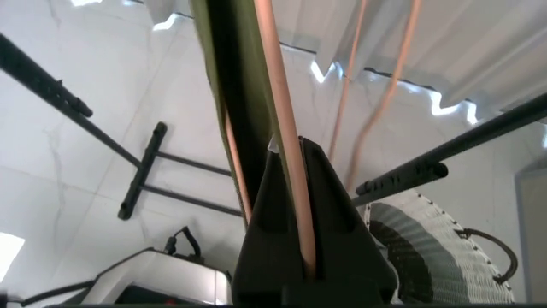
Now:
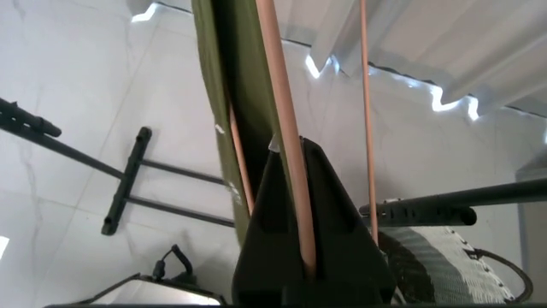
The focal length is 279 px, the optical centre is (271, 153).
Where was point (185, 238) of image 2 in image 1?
[194, 225]
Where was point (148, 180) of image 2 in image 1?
[162, 170]
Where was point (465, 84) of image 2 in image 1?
[461, 88]
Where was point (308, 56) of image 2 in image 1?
[313, 62]
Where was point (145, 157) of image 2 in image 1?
[161, 150]
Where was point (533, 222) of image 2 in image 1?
[532, 222]
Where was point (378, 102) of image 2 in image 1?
[379, 105]
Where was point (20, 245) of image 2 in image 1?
[44, 225]
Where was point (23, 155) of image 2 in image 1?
[51, 145]
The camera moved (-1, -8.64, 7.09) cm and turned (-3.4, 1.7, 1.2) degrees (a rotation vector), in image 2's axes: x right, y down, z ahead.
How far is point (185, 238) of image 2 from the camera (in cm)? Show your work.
Match in image 1: (194, 225)
Lens distortion: small
Corrected for the turn = (194, 225) rotated by (3.4, -1.7, -1.2) degrees = (187, 210)
Shift in y = 210 - 238 = -28 px
Pixels from centre = 210 - 153 = 57 px
Depth = (focal length * move down - pixels from centre * move ahead) / shift = (279 * (-8.64) - 57 * 7.09) / (-28) = (-2410.56 - 404.13) / (-28) = -2814.69 / (-28) = 100.5 cm
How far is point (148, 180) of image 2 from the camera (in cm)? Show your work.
Match in image 1: (162, 170)
Lens distortion: small
Corrected for the turn = (162, 170) rotated by (3.4, -1.7, -1.2) degrees = (153, 156)
Shift in y = 156 - 180 = -24 px
Pixels from centre = 156 - 153 = 3 px
Depth = (focal length * move down - pixels from centre * move ahead) / shift = (279 * (-8.64) - 3 * 7.09) / (-24) = (-2410.56 - 21.27) / (-24) = -2431.83 / (-24) = 101.3 cm
